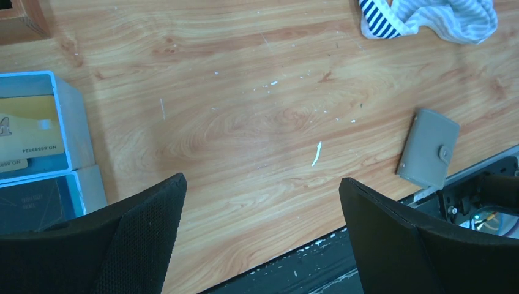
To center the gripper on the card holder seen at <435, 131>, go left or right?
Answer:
I'd say right.
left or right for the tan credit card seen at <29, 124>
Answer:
Confirmed: left.
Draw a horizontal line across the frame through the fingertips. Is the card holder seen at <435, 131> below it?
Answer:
No.
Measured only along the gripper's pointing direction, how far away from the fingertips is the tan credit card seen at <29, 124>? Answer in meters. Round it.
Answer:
Around 0.08 m to go.
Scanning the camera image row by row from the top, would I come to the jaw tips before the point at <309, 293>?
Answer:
Yes.
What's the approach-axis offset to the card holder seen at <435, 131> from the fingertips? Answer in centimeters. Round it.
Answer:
About 19 cm along the axis.
